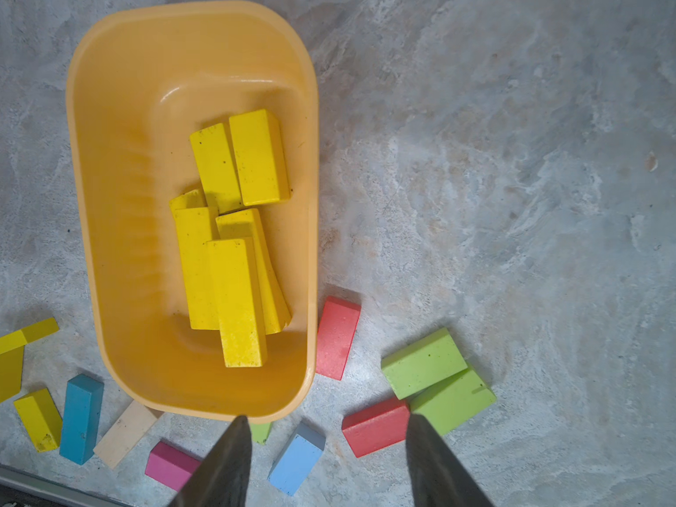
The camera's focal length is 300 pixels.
From the wrist camera view, is the orange-yellow tub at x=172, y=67 on the gripper's left side? Reply YES or NO.
YES

Please give the three-axis offset from the jaws to the red block at x=374, y=427.
About 3.6 centimeters right, 14.6 centimeters down and 10.1 centimeters forward.

Suppose you drive the end effector forward by 30 centimeters. Would you still come up short of the yellow block at x=231, y=252? Reply YES or NO.
NO

